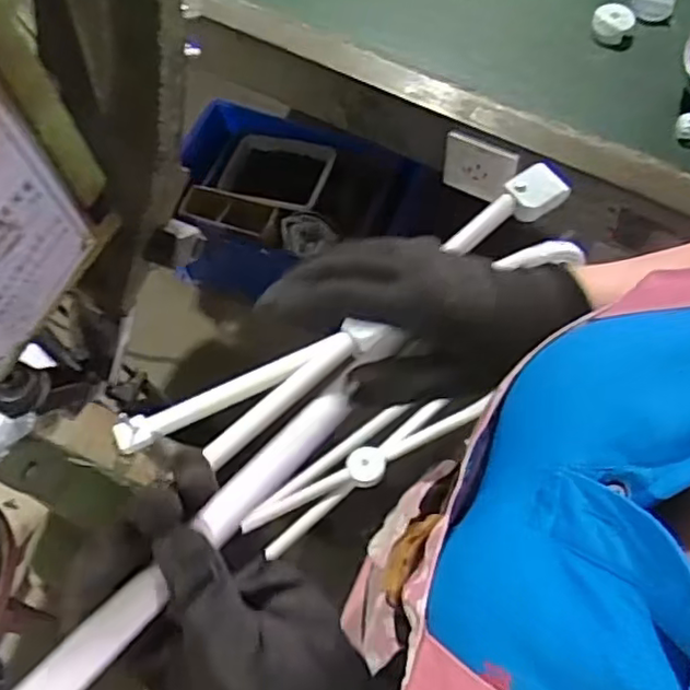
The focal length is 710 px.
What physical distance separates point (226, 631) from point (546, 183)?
17.24 inches

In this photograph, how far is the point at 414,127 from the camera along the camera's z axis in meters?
0.850

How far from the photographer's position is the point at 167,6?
11.14 inches

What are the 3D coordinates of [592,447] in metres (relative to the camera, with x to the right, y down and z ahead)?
(0.095, 0.040, 0.276)

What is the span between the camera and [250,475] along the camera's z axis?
0.321 meters

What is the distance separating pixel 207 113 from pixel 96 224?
154.6 centimetres

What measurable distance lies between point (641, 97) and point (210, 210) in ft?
3.289

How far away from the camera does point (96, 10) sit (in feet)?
0.944

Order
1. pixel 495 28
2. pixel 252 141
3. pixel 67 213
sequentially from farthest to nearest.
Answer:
1. pixel 252 141
2. pixel 495 28
3. pixel 67 213

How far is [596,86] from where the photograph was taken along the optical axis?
0.829 m

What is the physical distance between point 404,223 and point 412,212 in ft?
0.095

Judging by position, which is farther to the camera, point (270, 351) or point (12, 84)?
point (270, 351)

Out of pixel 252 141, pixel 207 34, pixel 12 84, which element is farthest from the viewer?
pixel 252 141

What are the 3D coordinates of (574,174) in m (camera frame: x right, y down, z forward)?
(0.247, -0.183, 0.767)

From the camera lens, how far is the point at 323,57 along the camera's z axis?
0.873 metres

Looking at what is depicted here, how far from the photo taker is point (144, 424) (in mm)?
520

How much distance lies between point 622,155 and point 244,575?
66.3 cm

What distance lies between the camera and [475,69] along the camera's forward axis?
836mm

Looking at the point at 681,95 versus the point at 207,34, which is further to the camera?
the point at 207,34

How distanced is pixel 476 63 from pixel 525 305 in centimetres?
58.6

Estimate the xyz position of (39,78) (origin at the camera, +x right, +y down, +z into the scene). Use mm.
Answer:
(-107, -93, 249)

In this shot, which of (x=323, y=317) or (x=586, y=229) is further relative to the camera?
(x=323, y=317)

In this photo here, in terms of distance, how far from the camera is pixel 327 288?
34.2cm
